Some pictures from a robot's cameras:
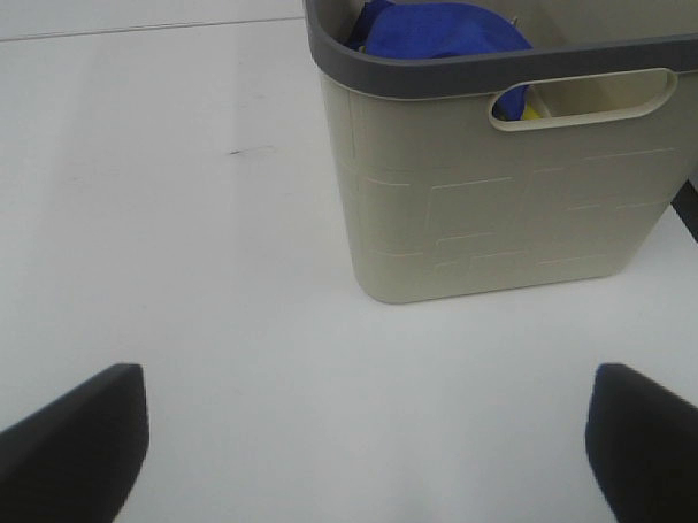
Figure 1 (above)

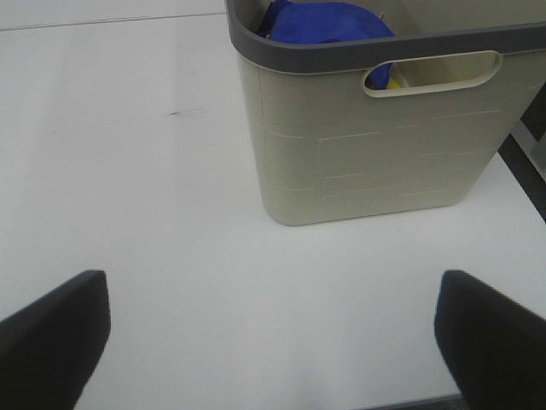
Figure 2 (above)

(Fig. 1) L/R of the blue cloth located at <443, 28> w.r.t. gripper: right
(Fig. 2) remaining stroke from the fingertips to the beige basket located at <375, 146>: 9.2 inches
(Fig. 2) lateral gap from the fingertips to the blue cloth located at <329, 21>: right by 2.9 inches
